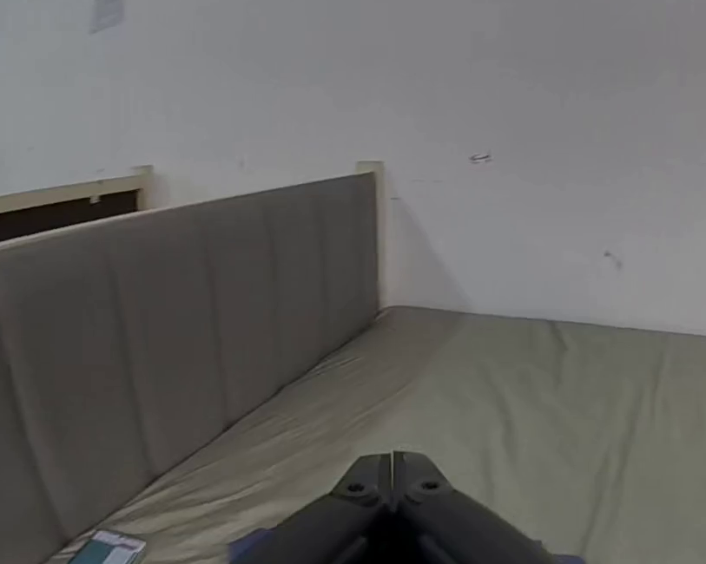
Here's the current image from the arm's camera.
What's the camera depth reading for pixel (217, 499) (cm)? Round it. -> Roughly 59 cm.
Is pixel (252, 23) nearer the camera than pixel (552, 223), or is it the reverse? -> Closer: pixel (552, 223)
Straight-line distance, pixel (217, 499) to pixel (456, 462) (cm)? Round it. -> It comes to 32 cm.
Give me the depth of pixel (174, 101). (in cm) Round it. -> Pixel (174, 101) sits about 152 cm away.
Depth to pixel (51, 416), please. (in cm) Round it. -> The depth is 47 cm.
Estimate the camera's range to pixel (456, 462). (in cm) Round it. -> I'd say 64 cm.
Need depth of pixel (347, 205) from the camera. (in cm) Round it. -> About 106 cm.
